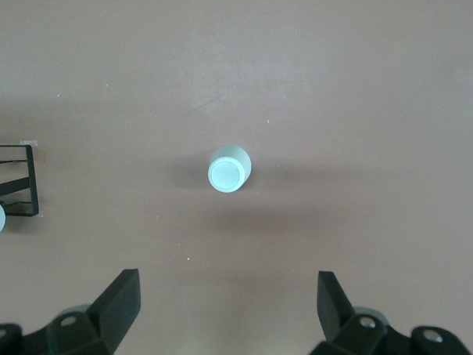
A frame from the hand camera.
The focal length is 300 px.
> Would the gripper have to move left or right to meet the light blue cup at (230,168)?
left
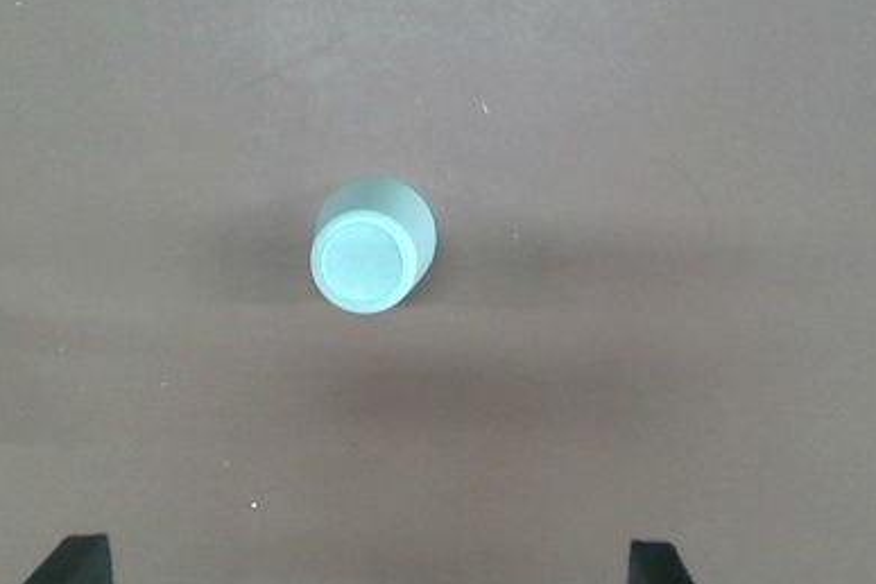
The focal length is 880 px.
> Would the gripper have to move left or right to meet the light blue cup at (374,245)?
left
